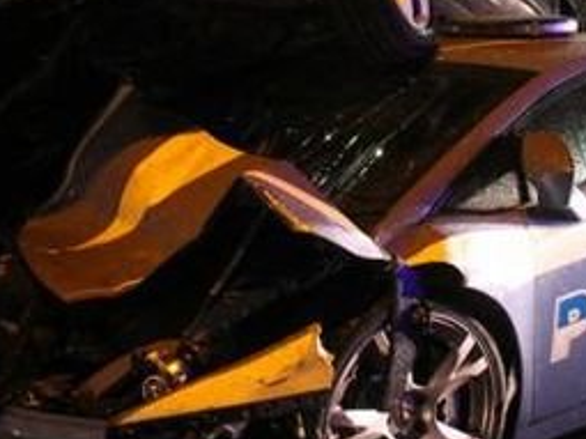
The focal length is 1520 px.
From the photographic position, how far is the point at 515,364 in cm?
421

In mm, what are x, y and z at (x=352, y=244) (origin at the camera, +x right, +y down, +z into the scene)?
(147, 61, 3737)

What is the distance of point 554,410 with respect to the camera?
4.36m

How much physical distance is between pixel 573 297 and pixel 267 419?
44.3 inches

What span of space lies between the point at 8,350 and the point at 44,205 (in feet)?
2.84

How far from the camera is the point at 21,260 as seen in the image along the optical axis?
437 centimetres

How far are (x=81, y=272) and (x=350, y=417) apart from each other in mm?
831

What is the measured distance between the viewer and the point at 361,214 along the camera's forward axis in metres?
4.16

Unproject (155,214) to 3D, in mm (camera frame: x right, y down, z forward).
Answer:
(-388, -14, 4333)

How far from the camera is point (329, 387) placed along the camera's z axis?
3656 millimetres

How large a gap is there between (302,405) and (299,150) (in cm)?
113

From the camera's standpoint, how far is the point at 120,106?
499 centimetres

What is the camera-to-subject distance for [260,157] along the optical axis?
439 centimetres

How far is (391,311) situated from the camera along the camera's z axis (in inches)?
151

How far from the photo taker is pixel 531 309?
13.8 ft

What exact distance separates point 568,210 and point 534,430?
0.63 metres

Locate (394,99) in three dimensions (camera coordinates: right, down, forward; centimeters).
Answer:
(31, -37, 470)

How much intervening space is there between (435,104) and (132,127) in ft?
3.24
